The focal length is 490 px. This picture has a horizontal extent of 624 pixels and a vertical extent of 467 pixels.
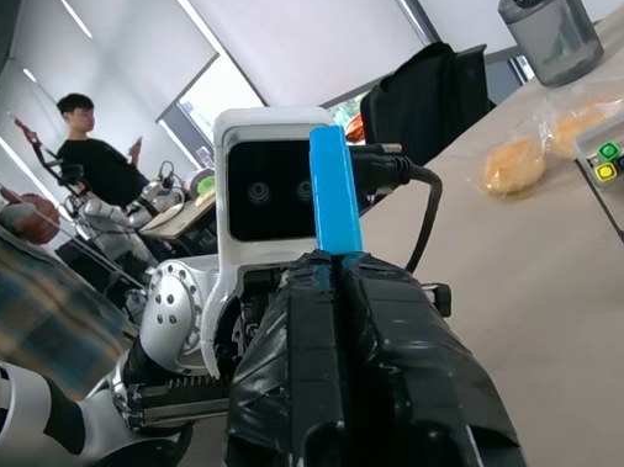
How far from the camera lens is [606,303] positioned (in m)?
0.314

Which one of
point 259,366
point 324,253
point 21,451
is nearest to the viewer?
point 259,366

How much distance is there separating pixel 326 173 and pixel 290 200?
0.062 metres

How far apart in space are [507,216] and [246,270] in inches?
14.30

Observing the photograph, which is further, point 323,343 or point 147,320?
point 147,320

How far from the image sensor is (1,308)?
2.395 ft

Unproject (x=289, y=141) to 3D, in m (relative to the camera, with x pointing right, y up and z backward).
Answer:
(-0.008, 0.033, -0.172)

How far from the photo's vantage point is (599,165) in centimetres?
30.3

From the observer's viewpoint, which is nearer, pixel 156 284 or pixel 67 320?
pixel 156 284

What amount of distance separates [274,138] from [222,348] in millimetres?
82

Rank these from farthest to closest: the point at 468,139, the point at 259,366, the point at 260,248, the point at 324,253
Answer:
the point at 468,139 > the point at 260,248 > the point at 324,253 > the point at 259,366

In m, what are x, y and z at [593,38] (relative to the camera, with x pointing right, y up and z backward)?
(0.346, 0.239, -0.609)

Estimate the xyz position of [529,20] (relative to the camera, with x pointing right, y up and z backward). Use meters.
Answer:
(0.274, 0.268, -0.620)

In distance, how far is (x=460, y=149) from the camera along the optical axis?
26.89 inches

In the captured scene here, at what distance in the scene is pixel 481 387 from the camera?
0.204 ft

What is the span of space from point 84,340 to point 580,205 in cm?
73.9

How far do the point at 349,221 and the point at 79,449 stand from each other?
0.283 metres

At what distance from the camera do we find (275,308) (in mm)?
73

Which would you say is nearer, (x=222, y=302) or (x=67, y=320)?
(x=222, y=302)

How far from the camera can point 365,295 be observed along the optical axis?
0.072 m

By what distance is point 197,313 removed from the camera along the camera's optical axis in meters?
0.276

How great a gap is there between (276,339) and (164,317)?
229 mm

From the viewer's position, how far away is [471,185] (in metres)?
0.574
